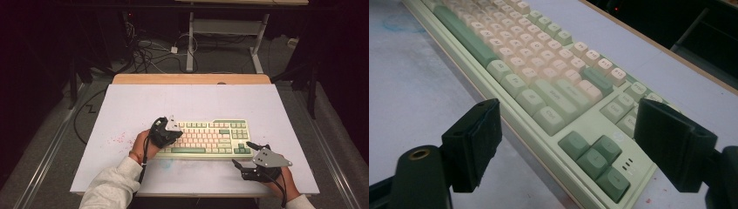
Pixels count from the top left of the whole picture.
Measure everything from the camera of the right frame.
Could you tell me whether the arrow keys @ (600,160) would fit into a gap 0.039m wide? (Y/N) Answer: Y
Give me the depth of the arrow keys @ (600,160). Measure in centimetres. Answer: 13.6
